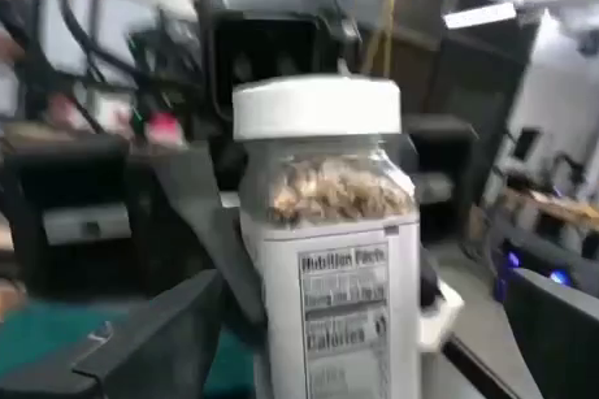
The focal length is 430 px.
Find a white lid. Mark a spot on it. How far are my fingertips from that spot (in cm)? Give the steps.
Where the fingertips would meet: pixel (375, 292), depth ≈ 10.9 cm
White lid: pixel (303, 105), depth ≈ 9.8 cm
Ahead = object depth - fingertip depth = 9.8 - 10.9 = -1.1 cm
Right of the fingertips ≈ -1.8 cm
Down from the fingertips ≈ -4.5 cm
Total distance = sqrt(ahead^2 + right^2 + down^2) = sqrt((-1.1)^2 + (-1.8)^2 + (-4.5)^2) = 5.0 cm
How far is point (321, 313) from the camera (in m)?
0.10
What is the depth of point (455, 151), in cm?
19.3
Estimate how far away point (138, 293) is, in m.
0.17
